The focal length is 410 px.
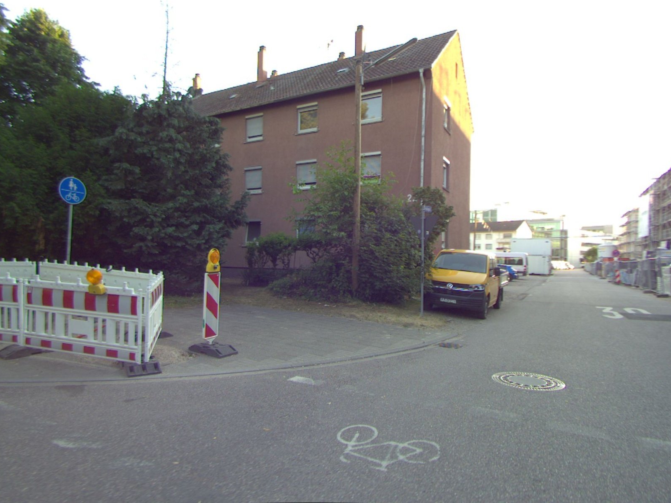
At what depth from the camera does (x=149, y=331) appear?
21.7 ft

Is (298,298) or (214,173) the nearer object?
(298,298)

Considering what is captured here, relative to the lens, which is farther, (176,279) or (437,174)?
(437,174)

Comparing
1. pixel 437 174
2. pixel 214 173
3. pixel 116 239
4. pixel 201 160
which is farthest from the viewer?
pixel 437 174

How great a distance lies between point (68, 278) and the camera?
8.79m

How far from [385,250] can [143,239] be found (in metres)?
7.02

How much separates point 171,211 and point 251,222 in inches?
410

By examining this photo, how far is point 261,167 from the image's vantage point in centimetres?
2197

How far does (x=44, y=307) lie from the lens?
5756mm

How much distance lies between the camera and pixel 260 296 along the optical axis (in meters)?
13.9

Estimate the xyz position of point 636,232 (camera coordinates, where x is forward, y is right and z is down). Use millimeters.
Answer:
(70370, 49159, -2976)

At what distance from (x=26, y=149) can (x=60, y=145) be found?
3.21ft

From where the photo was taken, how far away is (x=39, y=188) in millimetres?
11389

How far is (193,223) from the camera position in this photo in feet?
44.3

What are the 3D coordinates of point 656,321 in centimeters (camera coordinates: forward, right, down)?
(1236, 920, 195)

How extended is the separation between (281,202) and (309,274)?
8186 mm

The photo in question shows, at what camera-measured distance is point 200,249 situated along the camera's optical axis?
12.5 m

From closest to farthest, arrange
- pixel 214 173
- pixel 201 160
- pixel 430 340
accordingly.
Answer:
pixel 430 340
pixel 201 160
pixel 214 173

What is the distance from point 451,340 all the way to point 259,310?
5193mm

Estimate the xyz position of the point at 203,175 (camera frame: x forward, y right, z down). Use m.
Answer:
(12.83, -4.16, -2.30)

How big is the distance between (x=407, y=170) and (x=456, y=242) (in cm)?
671

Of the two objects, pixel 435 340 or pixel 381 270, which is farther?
pixel 381 270

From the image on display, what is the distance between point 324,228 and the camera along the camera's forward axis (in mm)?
13087
